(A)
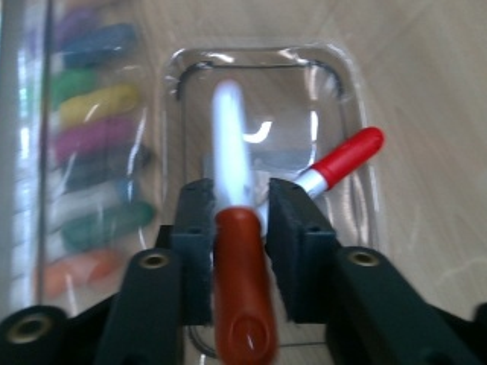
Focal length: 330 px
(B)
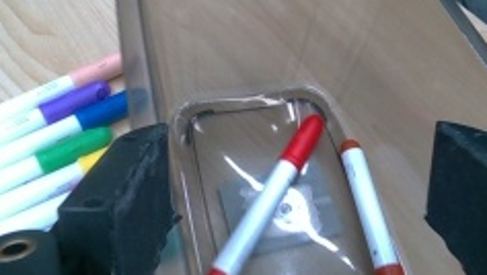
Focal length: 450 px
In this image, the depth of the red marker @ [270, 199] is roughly 0.276 metres.
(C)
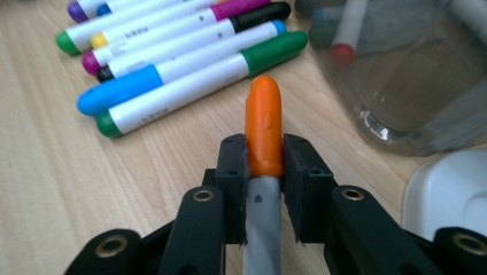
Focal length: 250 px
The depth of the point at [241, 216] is 0.073 metres.
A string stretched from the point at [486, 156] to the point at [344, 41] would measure 0.087 metres.
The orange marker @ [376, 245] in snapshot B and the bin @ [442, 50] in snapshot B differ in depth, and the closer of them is the bin.
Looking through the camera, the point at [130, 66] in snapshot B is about 0.176 metres away.
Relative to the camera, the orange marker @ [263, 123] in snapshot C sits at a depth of 0.101 metres.
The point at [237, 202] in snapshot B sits 0.289 metres from the camera.
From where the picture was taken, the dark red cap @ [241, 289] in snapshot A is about 0.078 metres away.
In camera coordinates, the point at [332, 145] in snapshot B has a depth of 0.319 metres.
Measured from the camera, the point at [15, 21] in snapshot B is 0.353 metres away.
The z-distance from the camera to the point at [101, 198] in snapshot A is 0.173 metres.
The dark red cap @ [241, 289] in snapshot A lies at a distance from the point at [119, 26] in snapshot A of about 0.190 metres.
